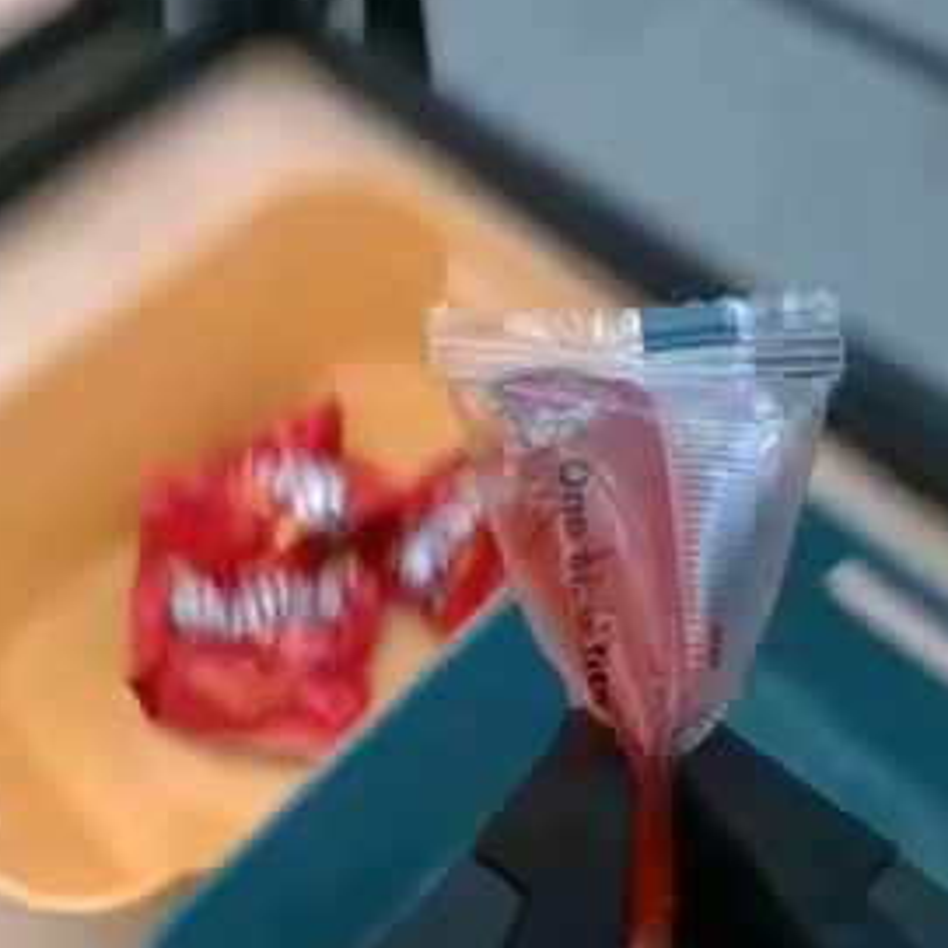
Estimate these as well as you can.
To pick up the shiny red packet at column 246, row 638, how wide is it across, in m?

0.074 m

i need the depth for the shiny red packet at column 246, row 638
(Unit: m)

0.342 m

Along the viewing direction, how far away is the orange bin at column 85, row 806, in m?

0.332 m

